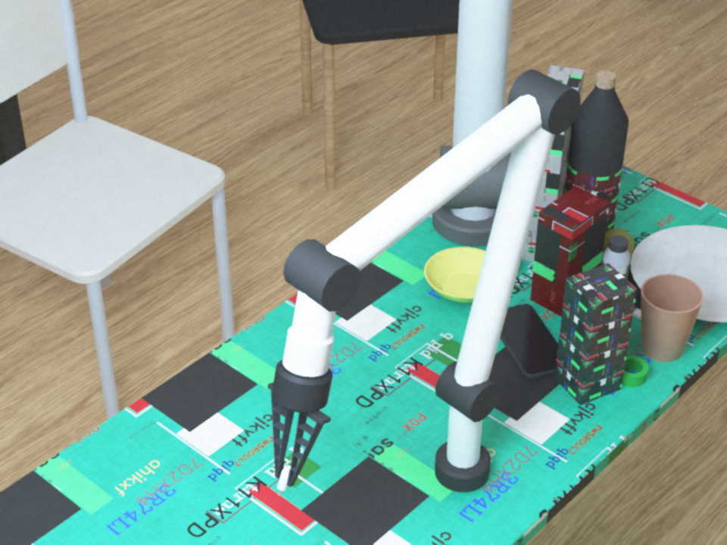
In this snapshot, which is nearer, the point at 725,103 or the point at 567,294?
the point at 567,294

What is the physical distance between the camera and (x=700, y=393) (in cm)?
304.5

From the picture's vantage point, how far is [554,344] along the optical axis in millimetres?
2112

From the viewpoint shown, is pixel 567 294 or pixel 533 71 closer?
pixel 533 71

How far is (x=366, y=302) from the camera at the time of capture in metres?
2.202

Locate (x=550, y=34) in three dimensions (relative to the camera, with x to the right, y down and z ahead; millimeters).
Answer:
(579, -738, 4317)

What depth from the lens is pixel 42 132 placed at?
3869mm

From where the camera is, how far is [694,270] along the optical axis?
2.261 m

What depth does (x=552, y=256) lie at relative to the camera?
212.4cm

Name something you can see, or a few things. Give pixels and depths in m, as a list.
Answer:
- cup (668,316): 2.022 m
- box (594,333): 1.937 m

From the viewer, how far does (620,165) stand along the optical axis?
2.219 m

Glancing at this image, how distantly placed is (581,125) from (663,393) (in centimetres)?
44.0

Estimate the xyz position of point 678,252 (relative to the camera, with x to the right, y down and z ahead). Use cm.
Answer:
(52.0, -3.3, 229.6)

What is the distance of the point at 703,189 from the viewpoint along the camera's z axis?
3658 millimetres

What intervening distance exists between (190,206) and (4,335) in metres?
0.664

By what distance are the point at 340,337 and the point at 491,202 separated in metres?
0.356

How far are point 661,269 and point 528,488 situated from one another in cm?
54.4

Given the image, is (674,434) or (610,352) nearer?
(610,352)
